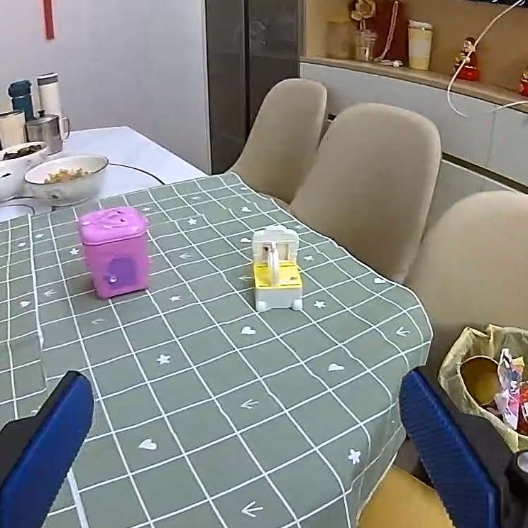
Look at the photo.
> With pixel columns counted from the left edge, is the centre column minus the pink toy bin at <116, 250>'s column positive or negative?
positive
> If this photo were printed mirror-reversed across a two-page spread, which page would the pink toy bin at <116, 250> be on, left or right?
right
